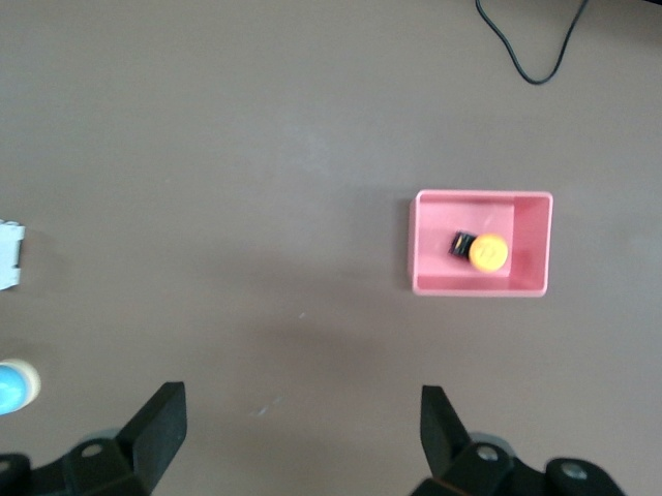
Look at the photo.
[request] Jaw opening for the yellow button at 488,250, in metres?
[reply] 0.040
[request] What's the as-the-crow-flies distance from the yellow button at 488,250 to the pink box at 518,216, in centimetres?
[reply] 10.3
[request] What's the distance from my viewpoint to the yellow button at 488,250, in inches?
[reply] 15.9
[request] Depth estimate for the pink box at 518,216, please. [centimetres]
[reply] 47.5
